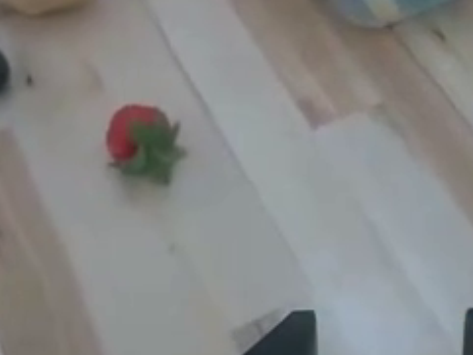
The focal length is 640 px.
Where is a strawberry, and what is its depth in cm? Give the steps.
Location: (144, 150)
Opposite edges: (107, 132), (182, 152)
Apparent size = √((182 - 107)² + (152 - 132)²) = 78 px
True size ≈ 3.8 cm
Depth = focal length · true size / apparent size = 640 · 3.8 / 78 = 31.2 cm
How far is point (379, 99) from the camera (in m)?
0.358
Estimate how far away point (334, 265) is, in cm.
30.9
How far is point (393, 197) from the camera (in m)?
0.329
